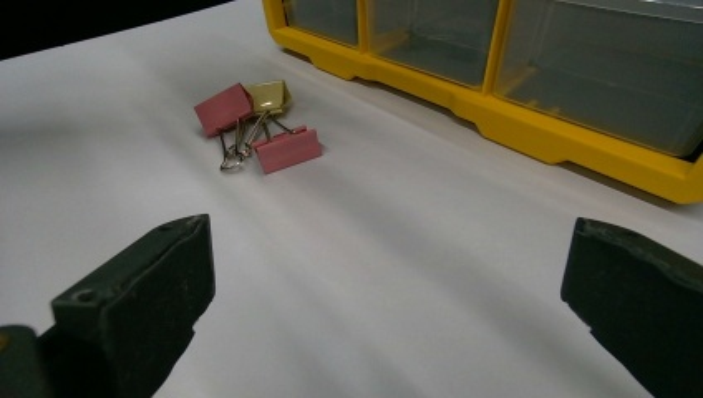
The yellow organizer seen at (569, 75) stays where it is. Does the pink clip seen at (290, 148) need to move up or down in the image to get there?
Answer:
Up
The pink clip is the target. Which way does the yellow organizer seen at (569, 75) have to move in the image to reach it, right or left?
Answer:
Left
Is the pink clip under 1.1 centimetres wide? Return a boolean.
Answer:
False
